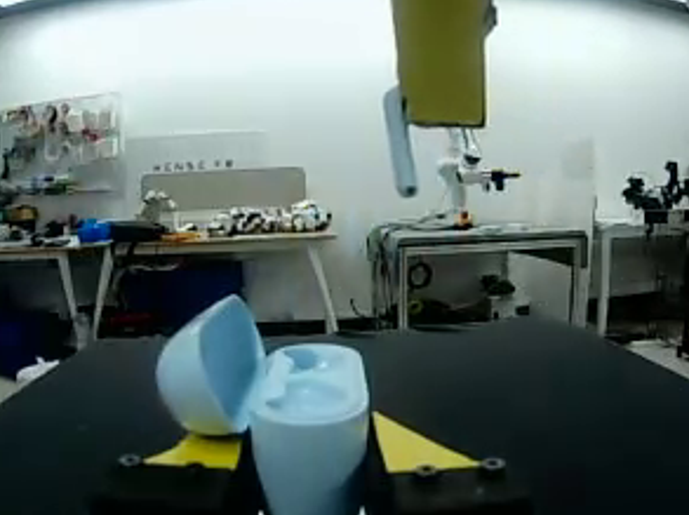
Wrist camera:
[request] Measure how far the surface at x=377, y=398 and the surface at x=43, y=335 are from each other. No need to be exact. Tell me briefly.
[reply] It's about 8 feet.
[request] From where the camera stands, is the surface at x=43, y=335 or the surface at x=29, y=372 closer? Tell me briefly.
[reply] The surface at x=29, y=372, by the look of it.
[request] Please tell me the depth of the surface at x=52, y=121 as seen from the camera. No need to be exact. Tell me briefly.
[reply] The surface at x=52, y=121 sits about 9 feet away.
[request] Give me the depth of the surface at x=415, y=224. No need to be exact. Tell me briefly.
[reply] Estimated at 9 feet.
